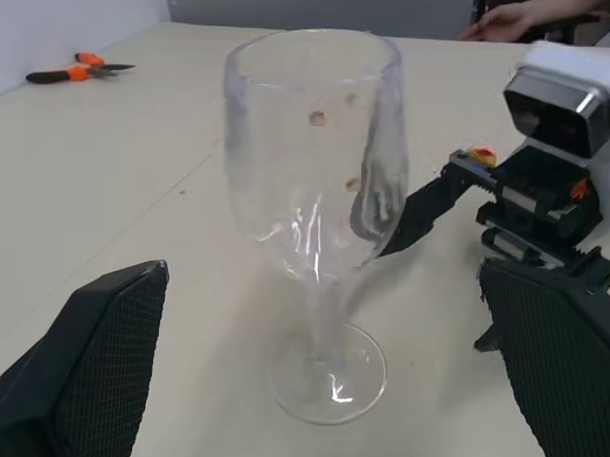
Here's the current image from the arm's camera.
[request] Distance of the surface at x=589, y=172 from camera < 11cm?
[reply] No.
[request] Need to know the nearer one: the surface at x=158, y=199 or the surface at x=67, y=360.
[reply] The surface at x=67, y=360.
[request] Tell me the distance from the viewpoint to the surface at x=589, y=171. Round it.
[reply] Approx. 22cm.
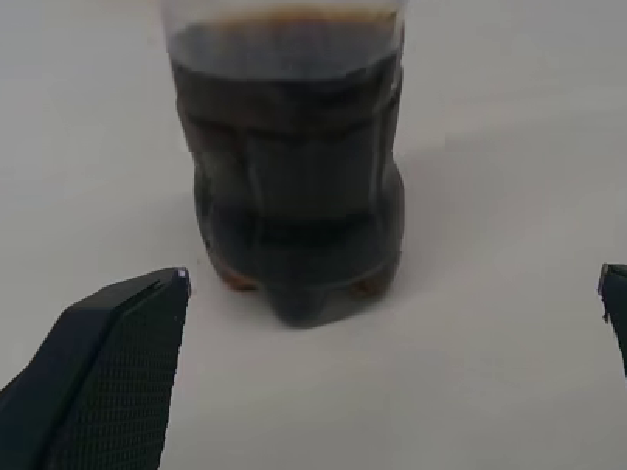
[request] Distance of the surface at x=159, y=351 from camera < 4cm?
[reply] No.
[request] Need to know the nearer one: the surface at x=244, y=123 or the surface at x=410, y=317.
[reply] The surface at x=244, y=123.
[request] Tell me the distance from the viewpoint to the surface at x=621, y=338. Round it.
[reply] Approx. 9cm.
